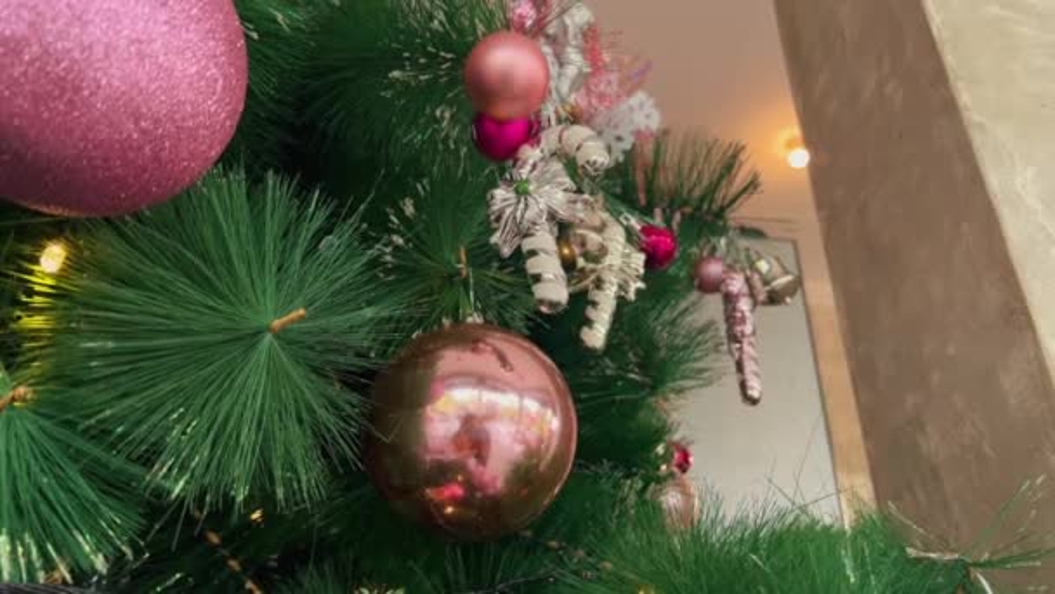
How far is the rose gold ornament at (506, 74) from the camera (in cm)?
35.9
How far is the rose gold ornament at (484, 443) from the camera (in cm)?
33.9
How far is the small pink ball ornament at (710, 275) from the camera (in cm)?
59.9
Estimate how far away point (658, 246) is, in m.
0.512
